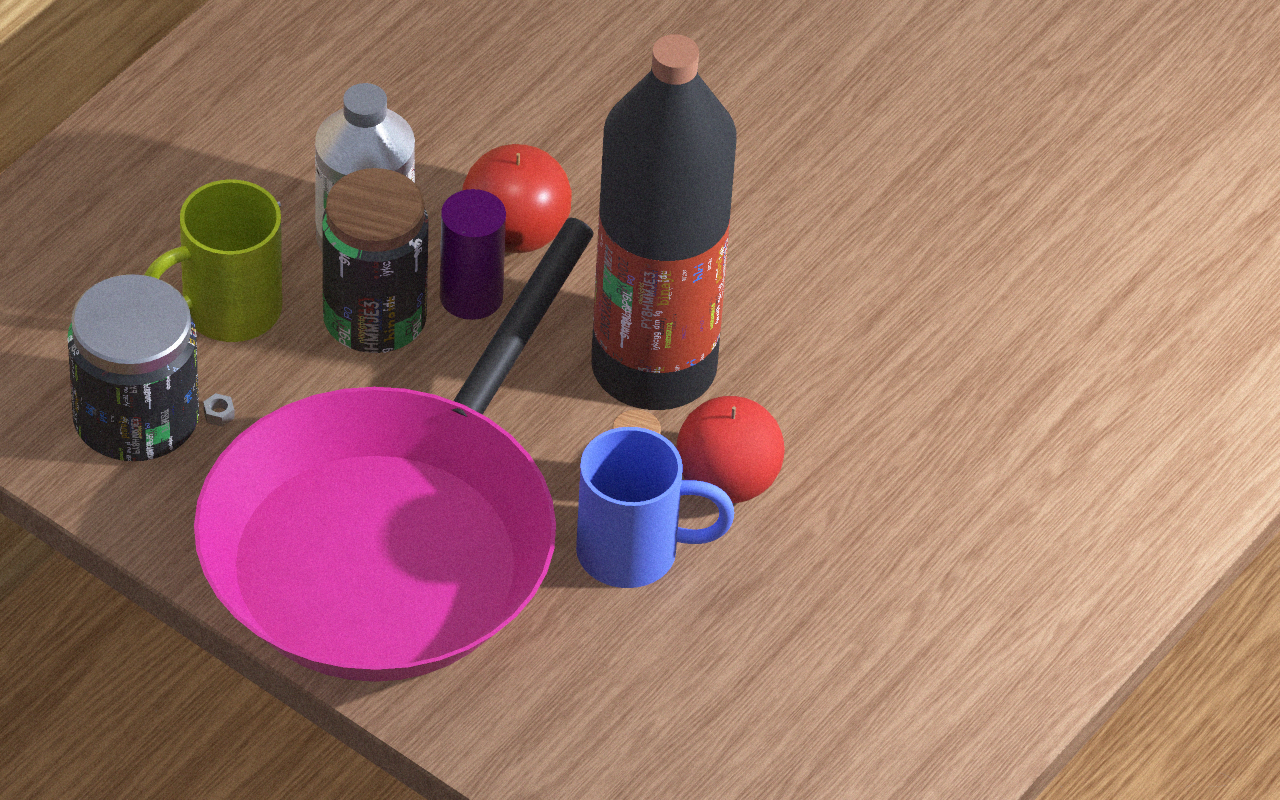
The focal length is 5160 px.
How far is it from the jar located at 375,260 over to the bottle located at 663,234 in feet? Format: JSON
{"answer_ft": 0.7}

How far is it from the cylinder located at 472,254 over to the pan located at 386,514 in feet? Format: JSON
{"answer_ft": 0.6}

How far is it from the surface at 367,351 over to the surface at 413,186 in feet? Format: JSON
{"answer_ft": 0.4}

How far is it from the surface at 717,417 over to the surface at 580,506 in feet? Format: JSON
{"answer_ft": 0.4}

How far is it from the surface at 899,70 over to the surface at 461,546 in feet? Format: JSON
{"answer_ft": 1.8}

Distance of the jar located at 375,260 from the lens in feet? Format: JSON
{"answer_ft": 11.5}

Estimate the camera's range to the cylinder located at 472,254. Use feet. Format: JSON
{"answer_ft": 11.7}

